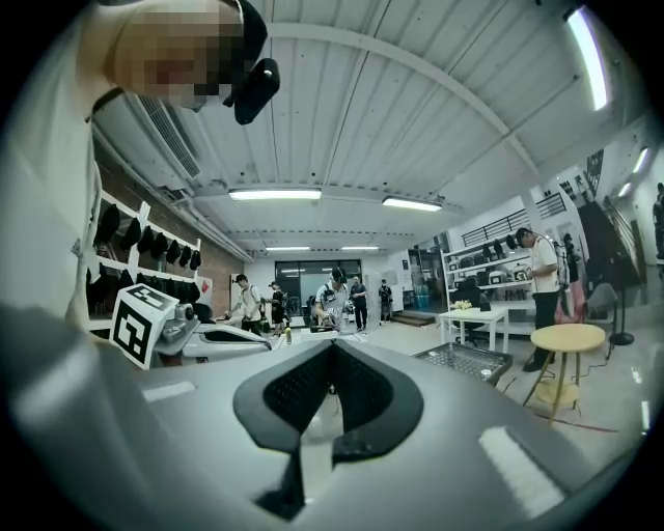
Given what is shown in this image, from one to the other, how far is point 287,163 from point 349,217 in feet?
6.180

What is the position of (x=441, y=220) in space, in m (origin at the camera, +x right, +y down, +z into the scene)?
(2.787, -1.110, 3.508)

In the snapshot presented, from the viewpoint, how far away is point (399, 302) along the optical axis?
5.365m

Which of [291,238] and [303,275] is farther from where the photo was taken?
[303,275]

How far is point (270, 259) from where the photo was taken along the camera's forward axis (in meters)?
4.710

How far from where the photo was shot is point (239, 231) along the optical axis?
367.5 cm

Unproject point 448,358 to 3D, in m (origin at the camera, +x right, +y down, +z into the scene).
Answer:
(0.833, 0.689, 0.879)

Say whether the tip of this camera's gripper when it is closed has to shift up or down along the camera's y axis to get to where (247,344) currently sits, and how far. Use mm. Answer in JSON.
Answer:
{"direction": "down", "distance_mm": 48}

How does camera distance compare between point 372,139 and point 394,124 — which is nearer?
point 394,124

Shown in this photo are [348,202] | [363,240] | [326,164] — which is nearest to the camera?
[326,164]

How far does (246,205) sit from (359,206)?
2159mm

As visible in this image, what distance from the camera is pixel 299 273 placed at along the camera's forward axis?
15.615 ft

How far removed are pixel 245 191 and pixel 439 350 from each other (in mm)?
2600

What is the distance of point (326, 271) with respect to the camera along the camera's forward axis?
4.911 m

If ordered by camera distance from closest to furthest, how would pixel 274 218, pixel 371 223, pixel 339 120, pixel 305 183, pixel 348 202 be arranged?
pixel 339 120 → pixel 305 183 → pixel 348 202 → pixel 274 218 → pixel 371 223

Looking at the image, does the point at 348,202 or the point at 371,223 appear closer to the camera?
the point at 348,202

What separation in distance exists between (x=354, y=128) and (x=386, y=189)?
1317 mm

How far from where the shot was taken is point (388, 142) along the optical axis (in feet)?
5.002

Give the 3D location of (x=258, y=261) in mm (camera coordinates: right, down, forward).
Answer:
(-2335, -45, 4625)

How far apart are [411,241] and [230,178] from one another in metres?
4.864

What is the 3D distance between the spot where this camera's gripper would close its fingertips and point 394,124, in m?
2.026

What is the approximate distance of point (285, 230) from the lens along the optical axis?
12.882 ft

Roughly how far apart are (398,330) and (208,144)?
16.955 feet

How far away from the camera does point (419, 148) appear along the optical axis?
1.563 m

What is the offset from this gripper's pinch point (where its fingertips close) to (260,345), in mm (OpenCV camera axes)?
(-83, 49, 64)

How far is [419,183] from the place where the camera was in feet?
7.432

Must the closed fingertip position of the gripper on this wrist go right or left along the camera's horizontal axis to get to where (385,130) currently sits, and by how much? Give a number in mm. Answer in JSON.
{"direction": "right", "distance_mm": 571}
